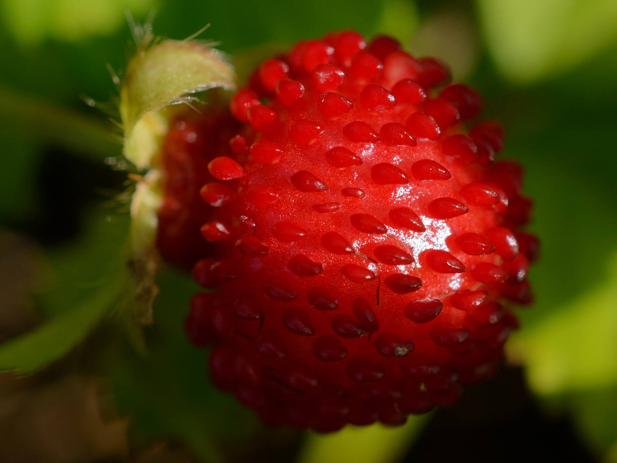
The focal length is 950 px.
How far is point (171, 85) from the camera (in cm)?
3.1
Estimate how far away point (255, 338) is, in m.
0.03
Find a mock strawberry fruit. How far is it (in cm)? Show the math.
Position in the image: (360, 238)
Edge pixels: (334, 428), (382, 37)
Apparent size = √((382 - 334)² + (428 - 37)²) = 394 px
Actual size ≈ 1.2 cm
Distance = focal length · actual size / apparent size = 950 · 1.2 / 394 = 2.9 cm
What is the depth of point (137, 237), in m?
0.03
